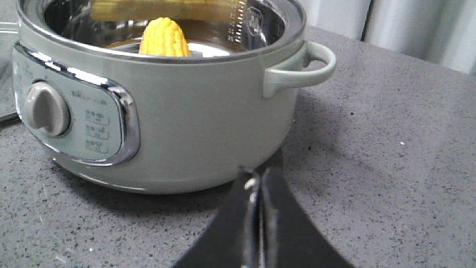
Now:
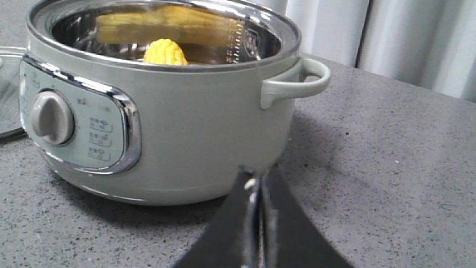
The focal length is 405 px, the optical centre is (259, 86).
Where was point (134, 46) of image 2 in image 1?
[130, 22]
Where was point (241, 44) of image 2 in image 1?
[243, 22]
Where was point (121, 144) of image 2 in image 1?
[119, 137]
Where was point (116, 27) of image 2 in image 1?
[112, 4]
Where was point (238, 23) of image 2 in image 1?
[241, 1]
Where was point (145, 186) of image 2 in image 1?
[145, 176]
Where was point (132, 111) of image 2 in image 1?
[129, 102]
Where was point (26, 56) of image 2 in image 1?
[17, 43]
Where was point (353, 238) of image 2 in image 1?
[356, 225]
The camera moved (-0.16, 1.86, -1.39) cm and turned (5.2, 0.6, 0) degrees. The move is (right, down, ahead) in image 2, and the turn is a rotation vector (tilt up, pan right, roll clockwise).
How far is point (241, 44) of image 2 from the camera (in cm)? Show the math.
Same point in image 1: (243, 22)
Lens distortion: small
Without the rotation = (243, 22) rotated by (-5.2, -0.6, 0) degrees = (239, 59)
Parallax in y = 59 − 44 = 15 px
Pixels from centre = 59 − 86 = -27 px
Depth = (focal length × move down − pixels from centre × move ahead) ÷ parallax = (405 × 1.86 − (-27) × (-1.39)) ÷ 15 = (753.3 − 37.53) ÷ 15 = 715.77 ÷ 15 = 47.7 cm
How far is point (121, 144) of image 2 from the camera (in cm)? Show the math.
Same point in image 1: (119, 137)
Lens distortion: small
Without the rotation = (119, 137) rotated by (-5.2, -0.6, 0) degrees = (112, 175)
Parallax in y = 175 − 144 = 31 px
Pixels from centre = 175 − 86 = 89 px
Depth = (focal length × move down − pixels from centre × move ahead) ÷ parallax = (405 × 1.86 − 89 × (-1.39)) ÷ 31 = (753.3 − (-123.71)) ÷ 31 = 877.01 ÷ 31 = 28.3 cm
